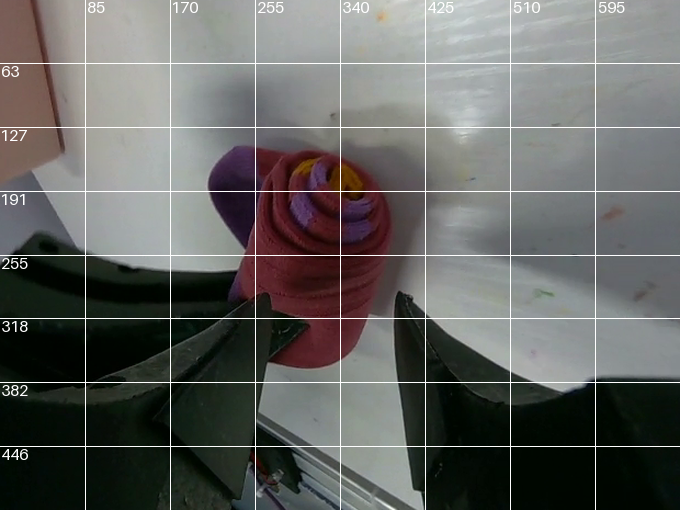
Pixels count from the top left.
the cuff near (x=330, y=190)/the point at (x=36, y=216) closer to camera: The cuff near (x=330, y=190)
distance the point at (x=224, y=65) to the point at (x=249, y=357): 6in
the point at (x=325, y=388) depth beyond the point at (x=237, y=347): 8in
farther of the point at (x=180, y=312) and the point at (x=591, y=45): The point at (x=180, y=312)
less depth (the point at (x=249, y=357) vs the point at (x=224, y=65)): The point at (x=249, y=357)
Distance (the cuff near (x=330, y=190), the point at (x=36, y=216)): 22in
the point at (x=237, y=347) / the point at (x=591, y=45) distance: 5in
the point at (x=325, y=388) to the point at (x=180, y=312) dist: 6in
